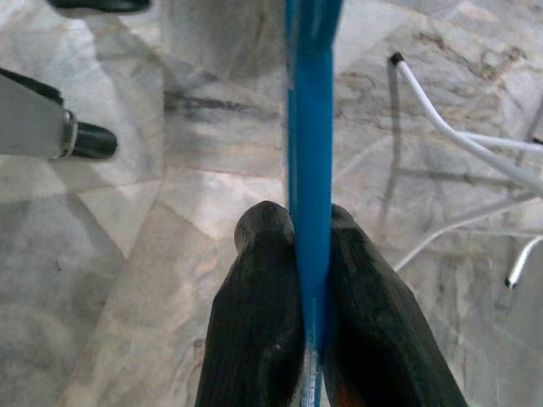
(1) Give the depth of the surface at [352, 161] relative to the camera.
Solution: 87.6 cm, roughly.
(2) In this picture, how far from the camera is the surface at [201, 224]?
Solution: Somewhere near 79.3 cm.
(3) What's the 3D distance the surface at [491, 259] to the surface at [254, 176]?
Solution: The distance is about 79.0 cm.
